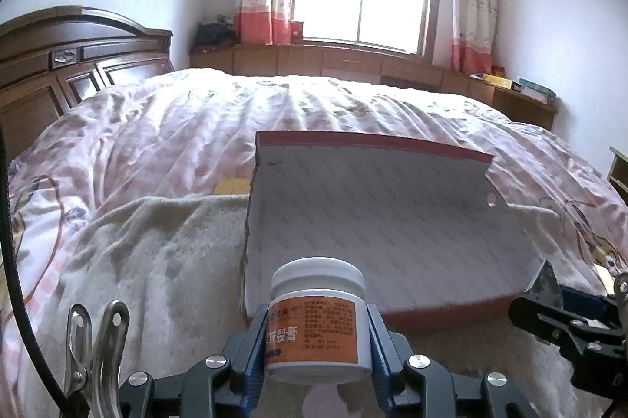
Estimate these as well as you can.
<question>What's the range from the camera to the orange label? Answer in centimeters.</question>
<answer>8.4 cm.</answer>
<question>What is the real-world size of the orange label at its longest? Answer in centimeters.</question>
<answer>3.1 cm.</answer>
